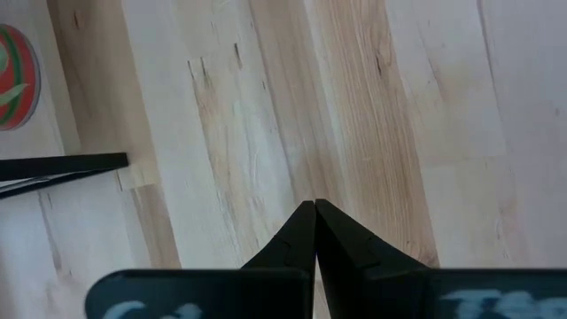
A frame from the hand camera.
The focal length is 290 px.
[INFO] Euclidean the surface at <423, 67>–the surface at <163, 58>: 17.1 cm
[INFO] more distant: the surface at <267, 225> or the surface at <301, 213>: the surface at <267, 225>
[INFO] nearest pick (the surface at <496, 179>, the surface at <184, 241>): the surface at <496, 179>
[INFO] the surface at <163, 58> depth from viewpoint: 20.4 cm
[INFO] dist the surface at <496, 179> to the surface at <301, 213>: 12.4 cm
